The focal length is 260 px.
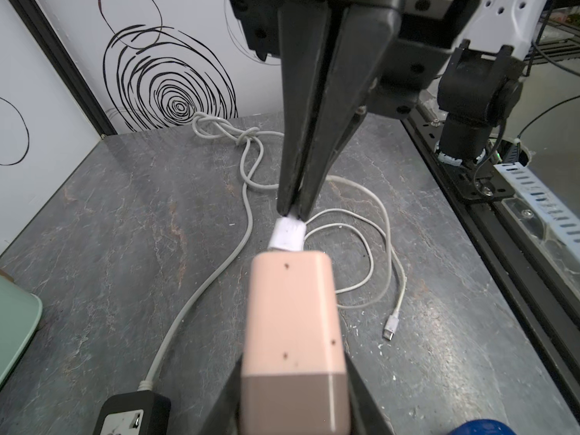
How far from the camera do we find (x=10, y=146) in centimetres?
49.0

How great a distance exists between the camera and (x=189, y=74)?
628 millimetres

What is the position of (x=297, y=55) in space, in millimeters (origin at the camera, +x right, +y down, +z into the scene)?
(3, -60, 103)

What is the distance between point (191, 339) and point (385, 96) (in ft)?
0.955

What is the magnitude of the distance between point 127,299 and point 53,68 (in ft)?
1.888

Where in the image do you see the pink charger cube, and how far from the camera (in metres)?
(292, 322), 0.070 metres

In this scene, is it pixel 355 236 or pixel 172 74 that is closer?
pixel 355 236

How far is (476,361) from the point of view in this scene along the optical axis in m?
0.239

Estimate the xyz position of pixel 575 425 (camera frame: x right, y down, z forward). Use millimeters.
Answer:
(226, 153, 202)

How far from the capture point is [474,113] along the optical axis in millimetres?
333

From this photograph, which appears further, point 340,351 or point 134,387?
point 134,387

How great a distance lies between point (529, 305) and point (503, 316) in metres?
0.033

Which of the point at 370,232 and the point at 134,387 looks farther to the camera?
the point at 370,232

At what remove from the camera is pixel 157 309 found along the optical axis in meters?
0.323

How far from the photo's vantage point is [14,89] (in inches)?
19.94

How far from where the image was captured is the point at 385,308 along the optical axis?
0.284m

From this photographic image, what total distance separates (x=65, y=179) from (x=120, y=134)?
6.14 inches

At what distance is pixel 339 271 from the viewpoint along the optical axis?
320mm
